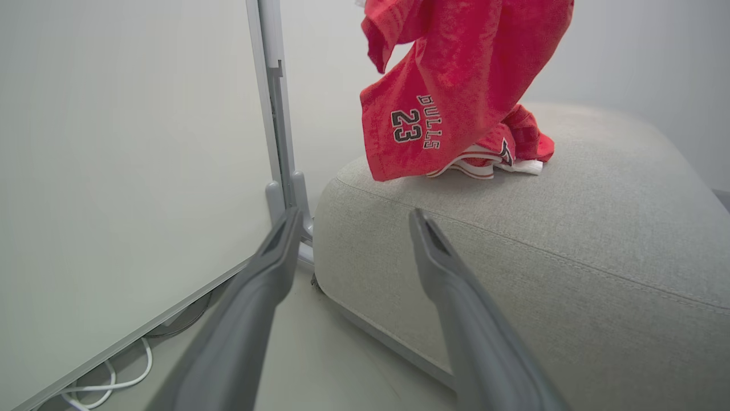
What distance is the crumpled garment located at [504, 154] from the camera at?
334 mm
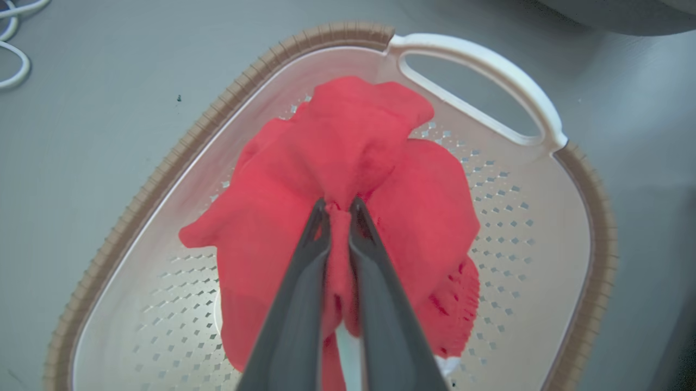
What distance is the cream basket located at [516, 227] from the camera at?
190 mm
